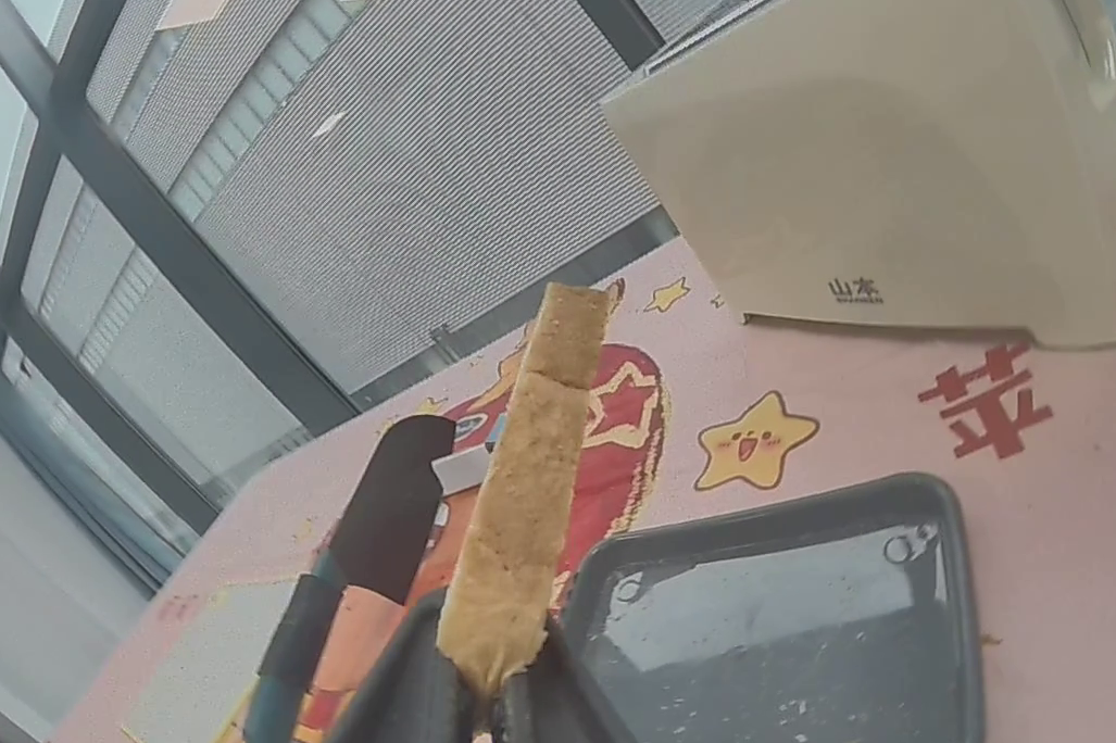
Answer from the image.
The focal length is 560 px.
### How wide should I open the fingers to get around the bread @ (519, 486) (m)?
0.014 meters

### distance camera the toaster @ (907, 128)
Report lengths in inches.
6.4 inches

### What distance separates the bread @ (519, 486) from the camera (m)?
0.081 meters

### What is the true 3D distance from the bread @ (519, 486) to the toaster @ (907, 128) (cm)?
18.5 centimeters

